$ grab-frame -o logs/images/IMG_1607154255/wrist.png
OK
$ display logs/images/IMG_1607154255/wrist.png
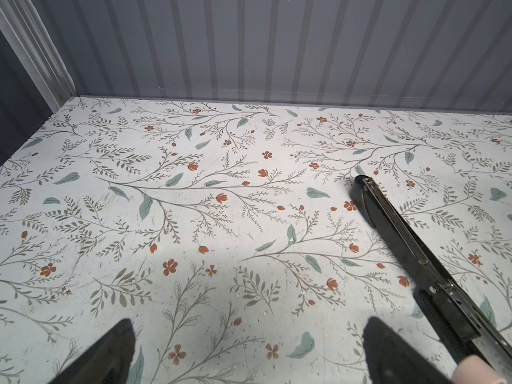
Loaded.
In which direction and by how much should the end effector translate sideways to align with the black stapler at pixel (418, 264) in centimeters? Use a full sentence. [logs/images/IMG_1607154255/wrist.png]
For the fingers to line up with the black stapler at pixel (418, 264), the hand should shift 17.4 centimetres to the right.
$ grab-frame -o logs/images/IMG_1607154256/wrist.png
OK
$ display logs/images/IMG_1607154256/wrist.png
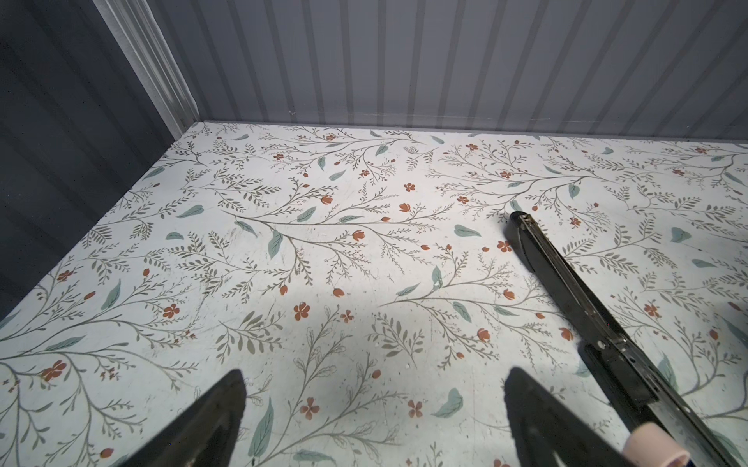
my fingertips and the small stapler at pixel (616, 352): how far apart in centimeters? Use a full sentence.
The Euclidean distance from the gripper fingertips to the small stapler at pixel (616, 352) is 22.6 centimetres.
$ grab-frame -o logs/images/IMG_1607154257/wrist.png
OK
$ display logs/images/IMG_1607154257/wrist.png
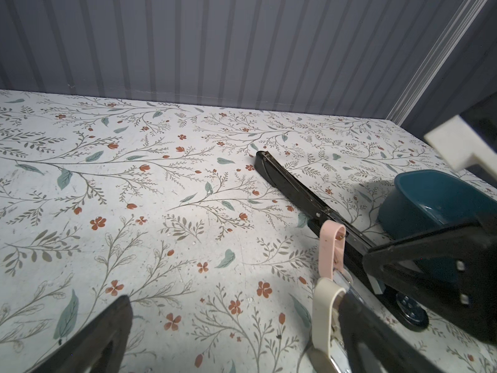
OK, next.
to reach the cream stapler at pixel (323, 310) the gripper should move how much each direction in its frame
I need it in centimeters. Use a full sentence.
Your fingertips get to the cream stapler at pixel (323, 310) if you move the hand 6.8 centimetres to the right, 6.0 centimetres down and 3.9 centimetres forward.
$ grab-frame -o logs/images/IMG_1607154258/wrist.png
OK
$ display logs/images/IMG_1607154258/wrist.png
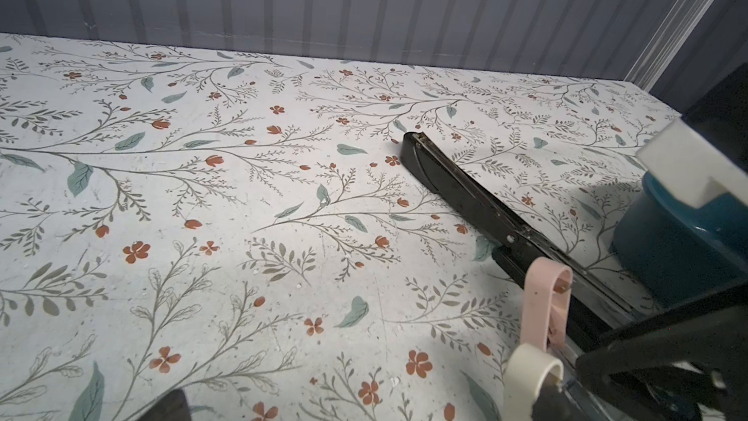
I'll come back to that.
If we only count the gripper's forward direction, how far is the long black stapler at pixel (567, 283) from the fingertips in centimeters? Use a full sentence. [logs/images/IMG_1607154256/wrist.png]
The approach depth from the fingertips to the long black stapler at pixel (567, 283) is about 13.7 centimetres.
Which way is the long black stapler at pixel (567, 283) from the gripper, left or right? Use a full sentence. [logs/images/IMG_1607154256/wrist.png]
To line up with the long black stapler at pixel (567, 283), the gripper must shift right.
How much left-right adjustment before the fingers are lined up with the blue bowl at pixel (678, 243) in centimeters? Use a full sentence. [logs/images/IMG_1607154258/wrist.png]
Compared with the fingertips, the blue bowl at pixel (678, 243) sits off to the side by 23.7 centimetres to the right.
